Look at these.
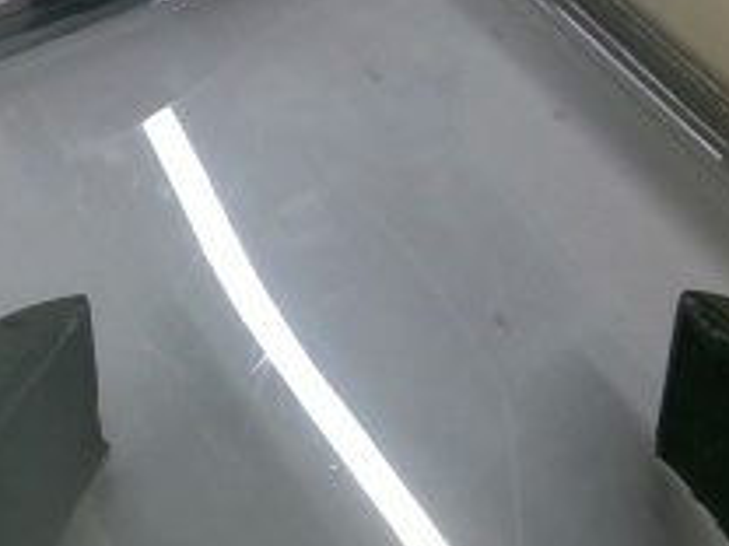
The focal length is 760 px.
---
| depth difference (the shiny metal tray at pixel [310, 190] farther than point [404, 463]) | 23 millimetres. |
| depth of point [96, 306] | 115 millimetres. |
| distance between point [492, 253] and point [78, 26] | 90 millimetres. |
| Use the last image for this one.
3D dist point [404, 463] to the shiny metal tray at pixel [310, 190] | 49 millimetres. |
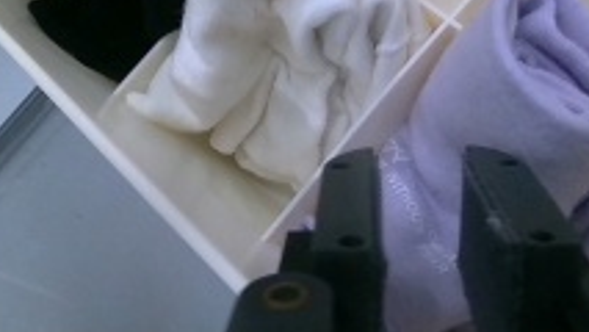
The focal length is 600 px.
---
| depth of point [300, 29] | 124 millimetres. |
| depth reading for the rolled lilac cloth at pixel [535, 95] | 92 millimetres. |
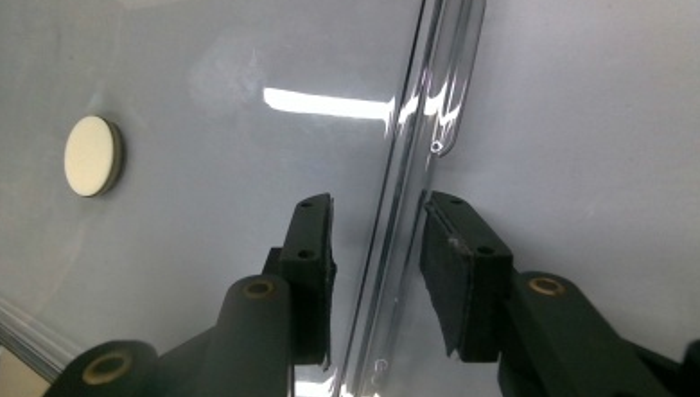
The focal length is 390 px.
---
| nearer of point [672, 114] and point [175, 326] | Point [672, 114]. |
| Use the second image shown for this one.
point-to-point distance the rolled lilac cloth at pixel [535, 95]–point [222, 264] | 57 millimetres. |
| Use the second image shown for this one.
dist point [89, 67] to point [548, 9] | 115 millimetres. |
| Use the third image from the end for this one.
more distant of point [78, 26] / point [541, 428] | Point [78, 26]. |
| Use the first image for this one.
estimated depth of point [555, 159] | 135 millimetres. |
